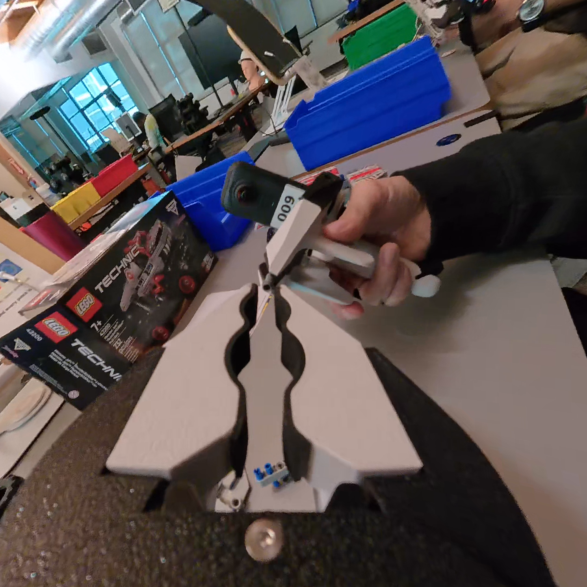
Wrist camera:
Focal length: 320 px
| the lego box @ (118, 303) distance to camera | 38 centimetres |
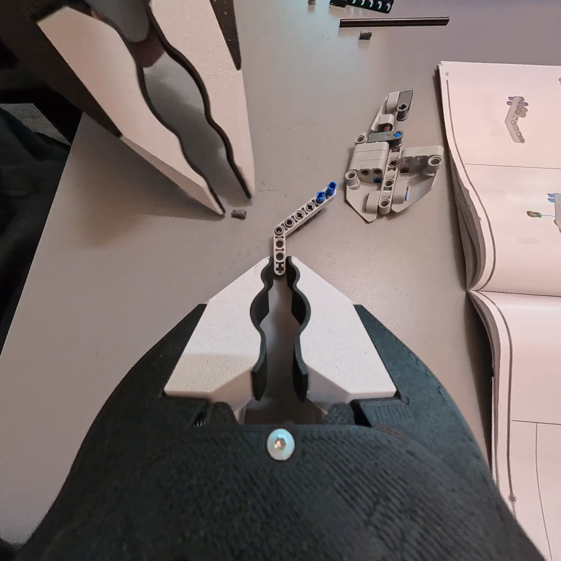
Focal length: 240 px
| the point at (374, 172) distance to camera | 16 centimetres |
